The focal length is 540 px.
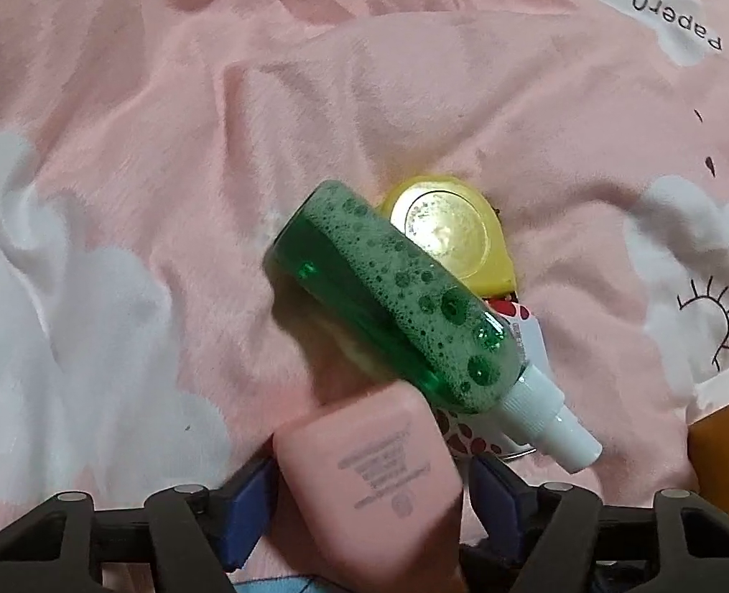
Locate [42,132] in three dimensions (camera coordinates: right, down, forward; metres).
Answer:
(-0.098, -0.052, 0.137)

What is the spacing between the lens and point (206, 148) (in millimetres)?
173

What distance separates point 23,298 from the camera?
0.127 meters

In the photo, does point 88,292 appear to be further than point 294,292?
No

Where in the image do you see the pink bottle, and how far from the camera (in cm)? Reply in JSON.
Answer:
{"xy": [373, 497], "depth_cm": 12.5}

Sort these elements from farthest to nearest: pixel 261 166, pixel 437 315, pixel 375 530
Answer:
pixel 261 166 > pixel 437 315 > pixel 375 530

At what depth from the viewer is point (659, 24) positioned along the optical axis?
414 mm

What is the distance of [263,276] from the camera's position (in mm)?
158

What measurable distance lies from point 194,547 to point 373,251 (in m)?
0.092

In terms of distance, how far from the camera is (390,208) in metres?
0.193

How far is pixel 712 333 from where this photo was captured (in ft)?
0.814

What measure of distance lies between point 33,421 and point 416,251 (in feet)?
0.357

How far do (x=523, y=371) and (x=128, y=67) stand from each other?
167 mm

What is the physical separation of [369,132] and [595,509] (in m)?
0.156

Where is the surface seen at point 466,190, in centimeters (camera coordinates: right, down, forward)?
(4.0, -4.2, 20.6)

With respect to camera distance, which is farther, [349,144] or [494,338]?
[349,144]

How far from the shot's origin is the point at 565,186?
0.220 metres

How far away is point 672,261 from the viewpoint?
239 millimetres
